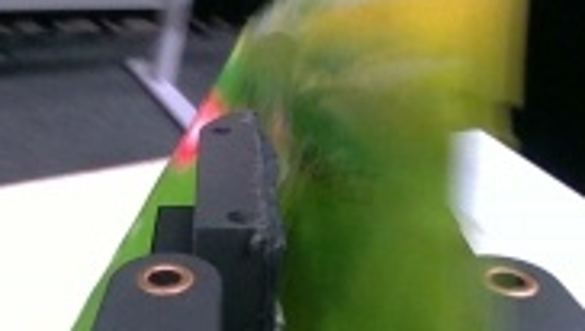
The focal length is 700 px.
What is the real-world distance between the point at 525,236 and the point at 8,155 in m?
1.30

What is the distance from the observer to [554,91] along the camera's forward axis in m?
1.43

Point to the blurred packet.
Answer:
(403,78)

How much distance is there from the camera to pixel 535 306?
72mm

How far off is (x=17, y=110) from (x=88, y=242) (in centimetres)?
142.5

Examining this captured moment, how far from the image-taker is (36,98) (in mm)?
1721

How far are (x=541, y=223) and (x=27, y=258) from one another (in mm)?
328

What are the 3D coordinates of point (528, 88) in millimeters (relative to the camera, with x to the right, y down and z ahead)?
(483, -161, 1478)

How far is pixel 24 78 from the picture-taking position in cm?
178.1

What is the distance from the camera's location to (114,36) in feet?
6.96

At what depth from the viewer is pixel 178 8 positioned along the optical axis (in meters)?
1.77

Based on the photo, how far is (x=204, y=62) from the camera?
2.14m

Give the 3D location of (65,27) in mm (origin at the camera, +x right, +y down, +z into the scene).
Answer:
(-700, -426, 2071)

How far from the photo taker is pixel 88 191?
388mm
